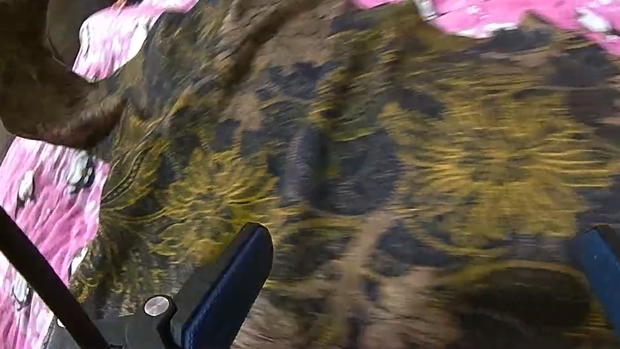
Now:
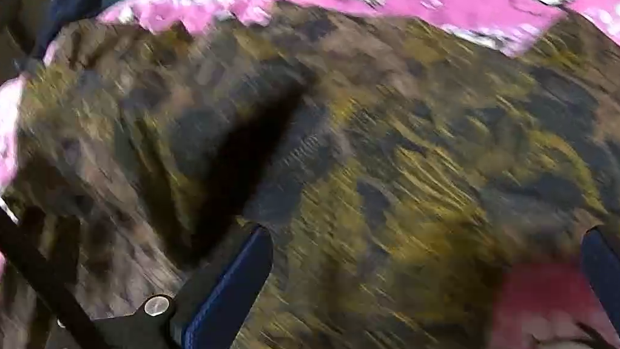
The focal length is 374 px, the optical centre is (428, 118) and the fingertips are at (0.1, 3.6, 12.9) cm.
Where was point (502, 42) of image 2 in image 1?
out of view
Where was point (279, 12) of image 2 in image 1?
[534, 27]
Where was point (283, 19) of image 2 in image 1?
[543, 36]
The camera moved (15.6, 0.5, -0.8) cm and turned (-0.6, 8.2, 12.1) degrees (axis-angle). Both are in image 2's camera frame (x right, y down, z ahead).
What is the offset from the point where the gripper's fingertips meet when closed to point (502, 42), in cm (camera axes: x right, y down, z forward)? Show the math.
Match in image 1: out of view, so can't triangulate
Depth by eye: about 29.4 cm
Right of the camera: about 6.0 cm
Down from the camera: about -6.2 cm
From the fingertips = (right, down, depth) - fingertips = (6.0, -6.2, 29.4) - (0.1, 3.6, 12.9) = (5.9, -9.8, 16.5) cm
Would closing now pinch that exact spot? no
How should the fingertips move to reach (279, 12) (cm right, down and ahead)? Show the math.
Match in image 1: (534, 27)
Lens distortion: too large to triangulate
Depth by eye: about 29.2 cm
Right of the camera: about -12.7 cm
Down from the camera: about -9.1 cm
From the fingertips = (right, down, depth) - fingertips = (-12.7, -9.1, 29.2) - (0.1, 3.6, 12.9) = (-12.8, -12.7, 16.3) cm
Would closing now pinch that exact spot? no
